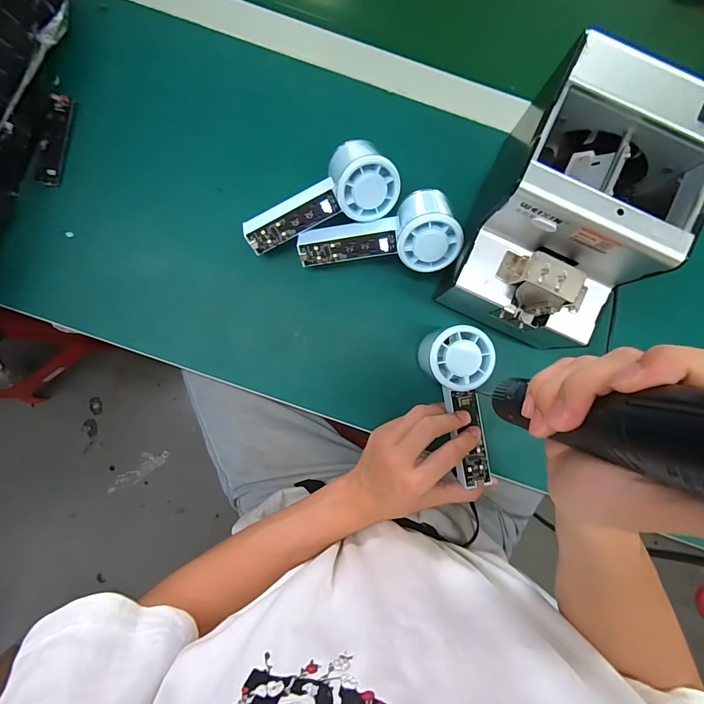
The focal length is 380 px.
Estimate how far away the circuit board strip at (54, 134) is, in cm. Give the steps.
Edge pixels: (63, 94), (46, 186)
Actual size ~ 9.5 cm
Apparent size = sqrt((63 - 46)**2 + (186 - 94)**2) = 94 px
Depth = focal length * actual size / apparent size = 380 * 9.5 / 94 = 38.4 cm
